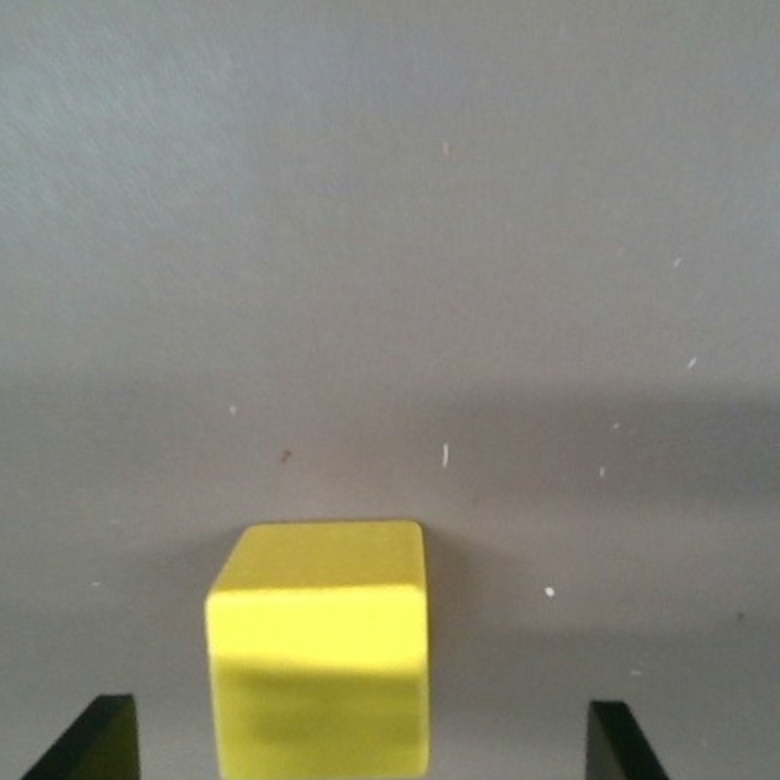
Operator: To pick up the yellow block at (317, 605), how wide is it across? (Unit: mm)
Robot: 49 mm.
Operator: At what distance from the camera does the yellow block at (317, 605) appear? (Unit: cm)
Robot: 17.2 cm.
